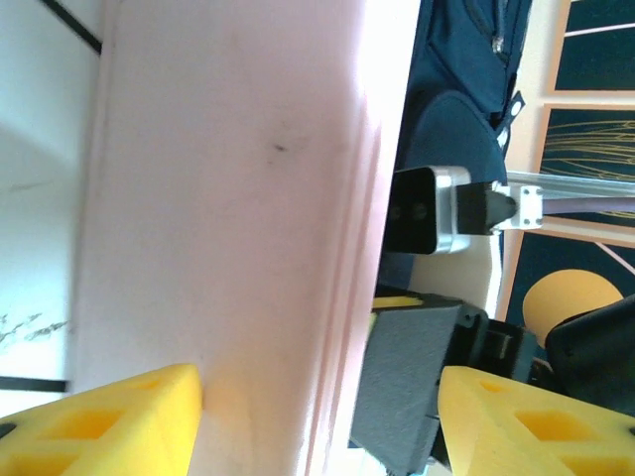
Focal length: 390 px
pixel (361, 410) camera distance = 12.1 centimetres
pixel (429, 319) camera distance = 13.1 centimetres
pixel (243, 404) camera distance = 8.9 centimetres
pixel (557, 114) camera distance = 65.7 centimetres
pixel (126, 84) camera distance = 10.7 centimetres
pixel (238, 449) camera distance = 9.0 centimetres
